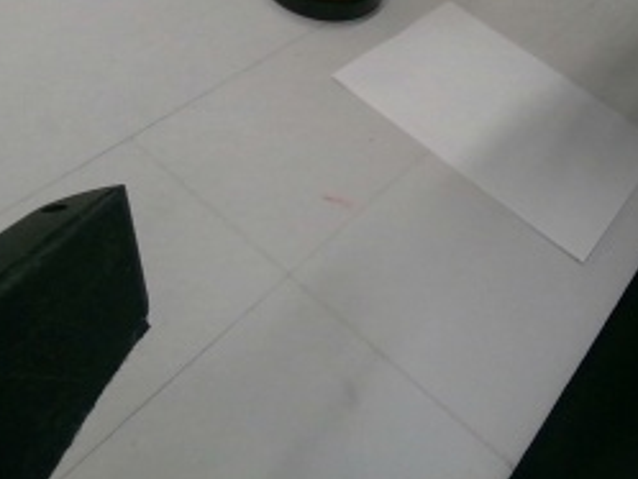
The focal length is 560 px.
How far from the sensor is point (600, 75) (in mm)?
307

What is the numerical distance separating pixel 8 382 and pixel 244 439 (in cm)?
12.7

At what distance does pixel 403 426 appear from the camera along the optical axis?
0.189 meters

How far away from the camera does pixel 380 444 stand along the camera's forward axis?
0.608 ft

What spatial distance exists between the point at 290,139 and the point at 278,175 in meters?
0.022

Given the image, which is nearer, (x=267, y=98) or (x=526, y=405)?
(x=526, y=405)

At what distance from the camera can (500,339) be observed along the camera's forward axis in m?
0.211

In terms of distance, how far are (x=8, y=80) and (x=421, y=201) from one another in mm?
184

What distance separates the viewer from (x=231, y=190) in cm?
23.6

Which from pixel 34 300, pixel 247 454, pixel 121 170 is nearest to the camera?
pixel 34 300

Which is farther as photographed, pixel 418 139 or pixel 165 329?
pixel 418 139

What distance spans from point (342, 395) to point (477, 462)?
0.172 feet

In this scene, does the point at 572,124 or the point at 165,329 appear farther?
the point at 572,124

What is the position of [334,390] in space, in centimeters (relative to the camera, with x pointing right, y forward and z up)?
(0.6, 19.4, -5.3)

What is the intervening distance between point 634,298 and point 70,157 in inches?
9.88

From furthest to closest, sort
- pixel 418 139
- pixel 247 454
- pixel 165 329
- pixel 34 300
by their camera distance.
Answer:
1. pixel 418 139
2. pixel 165 329
3. pixel 247 454
4. pixel 34 300

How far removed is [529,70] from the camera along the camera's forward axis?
302mm

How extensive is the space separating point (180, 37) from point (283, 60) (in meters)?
0.050

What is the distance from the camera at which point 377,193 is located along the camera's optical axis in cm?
24.3

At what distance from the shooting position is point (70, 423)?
0.246 feet

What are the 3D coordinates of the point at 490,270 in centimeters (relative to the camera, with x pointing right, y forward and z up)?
(7.3, 22.8, -1.3)

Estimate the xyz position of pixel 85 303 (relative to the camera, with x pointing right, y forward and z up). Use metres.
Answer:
(-0.031, 0.077, -0.009)

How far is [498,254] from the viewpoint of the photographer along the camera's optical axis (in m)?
0.233
